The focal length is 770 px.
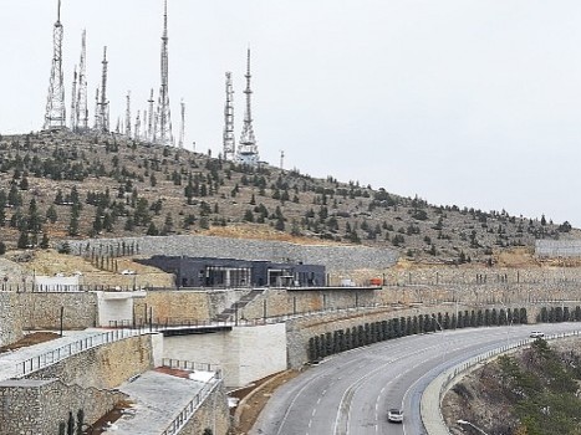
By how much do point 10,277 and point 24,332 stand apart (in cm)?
977

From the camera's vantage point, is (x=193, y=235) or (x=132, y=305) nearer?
(x=132, y=305)

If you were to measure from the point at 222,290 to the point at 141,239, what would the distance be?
48.1ft

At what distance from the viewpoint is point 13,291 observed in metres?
42.6

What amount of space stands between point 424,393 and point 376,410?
5528 millimetres

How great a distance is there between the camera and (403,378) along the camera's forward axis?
5330 centimetres

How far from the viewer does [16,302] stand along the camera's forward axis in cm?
3936

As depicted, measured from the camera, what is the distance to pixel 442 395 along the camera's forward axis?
48.8 meters

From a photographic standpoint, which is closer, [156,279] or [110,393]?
[110,393]

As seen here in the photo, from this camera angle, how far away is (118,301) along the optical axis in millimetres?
48733

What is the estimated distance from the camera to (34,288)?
47213 mm

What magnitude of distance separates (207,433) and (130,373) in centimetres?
697

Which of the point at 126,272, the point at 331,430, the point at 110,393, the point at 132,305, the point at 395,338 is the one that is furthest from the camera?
the point at 395,338

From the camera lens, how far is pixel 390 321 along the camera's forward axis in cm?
7115

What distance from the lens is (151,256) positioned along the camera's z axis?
67.2 m

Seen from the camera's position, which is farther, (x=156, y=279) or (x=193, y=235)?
(x=193, y=235)

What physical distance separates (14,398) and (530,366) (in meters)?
49.1

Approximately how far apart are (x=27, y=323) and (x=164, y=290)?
43.9ft

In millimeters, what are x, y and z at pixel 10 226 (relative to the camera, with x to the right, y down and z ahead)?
(-27910, 934, 75919)

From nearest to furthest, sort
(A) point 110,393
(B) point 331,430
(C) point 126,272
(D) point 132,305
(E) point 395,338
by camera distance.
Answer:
(A) point 110,393 → (B) point 331,430 → (D) point 132,305 → (C) point 126,272 → (E) point 395,338

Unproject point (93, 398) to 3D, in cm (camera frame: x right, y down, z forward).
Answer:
(-771, 710, 3002)

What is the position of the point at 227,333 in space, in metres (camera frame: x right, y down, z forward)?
(-4.23, 7.75, 51.41)

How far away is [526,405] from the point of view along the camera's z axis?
52643mm
